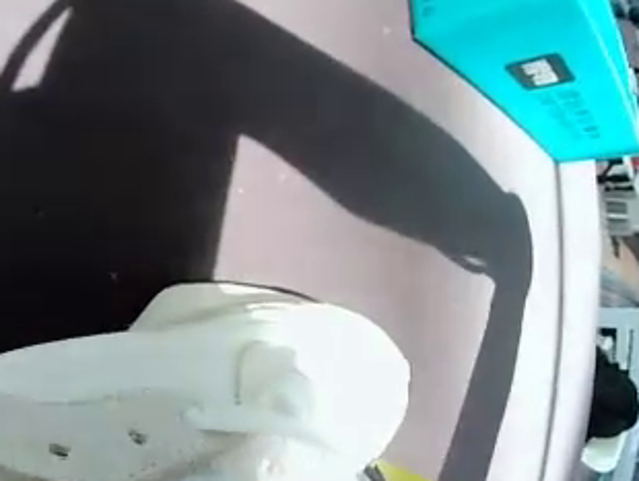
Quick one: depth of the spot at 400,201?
0.292 m
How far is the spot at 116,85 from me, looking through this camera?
0.168 m
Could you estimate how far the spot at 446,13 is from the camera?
0.300 m
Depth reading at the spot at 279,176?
0.224 m
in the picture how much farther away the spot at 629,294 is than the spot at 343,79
2.625 m
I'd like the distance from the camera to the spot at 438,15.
0.306 m
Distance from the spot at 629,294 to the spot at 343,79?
3.676 m
